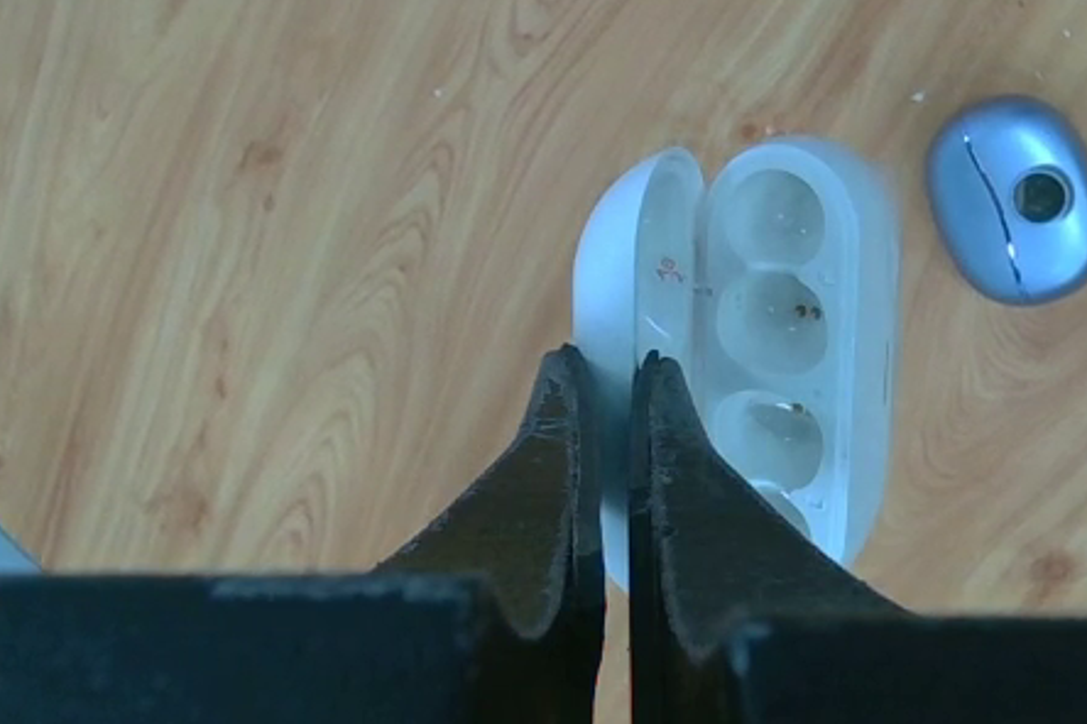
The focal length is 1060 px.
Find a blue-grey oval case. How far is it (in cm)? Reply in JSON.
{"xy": [1017, 196], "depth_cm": 30.7}
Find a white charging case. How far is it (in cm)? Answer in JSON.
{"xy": [735, 277], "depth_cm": 15.2}
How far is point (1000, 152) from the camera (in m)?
0.308
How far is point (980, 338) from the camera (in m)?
0.345
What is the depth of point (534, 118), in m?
0.401
